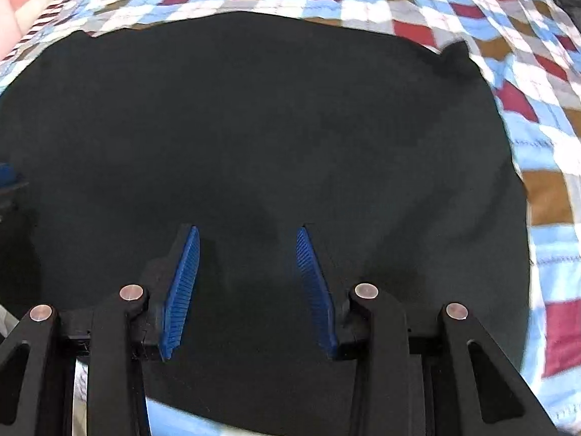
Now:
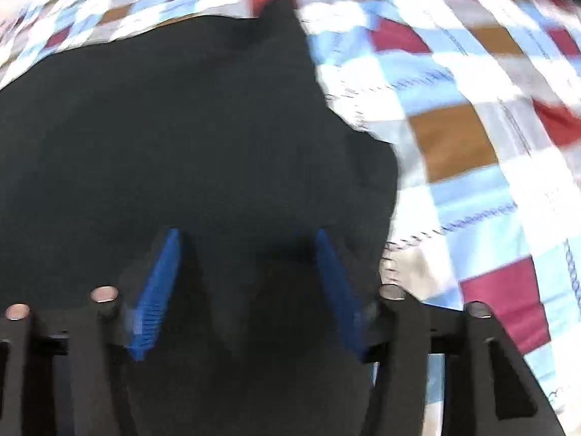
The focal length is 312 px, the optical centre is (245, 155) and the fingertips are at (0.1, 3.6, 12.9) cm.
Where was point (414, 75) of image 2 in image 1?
[527, 138]
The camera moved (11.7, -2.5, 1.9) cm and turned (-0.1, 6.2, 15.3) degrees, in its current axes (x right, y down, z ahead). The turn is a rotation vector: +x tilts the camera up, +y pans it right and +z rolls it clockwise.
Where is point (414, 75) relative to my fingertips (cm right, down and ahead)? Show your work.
Match in image 1: (527, 138)
Lens distortion: too large to triangulate
Estimated depth ≈ 26.1 cm
Right of the camera ≈ 16.3 cm
Down from the camera ≈ -7.6 cm
From the fingertips = (right, down, depth) − fingertips = (16.3, -7.6, 26.1) − (0.1, 3.6, 12.9) = (16.2, -11.2, 13.2) cm
If I closed now, would that point be between the fingertips? no
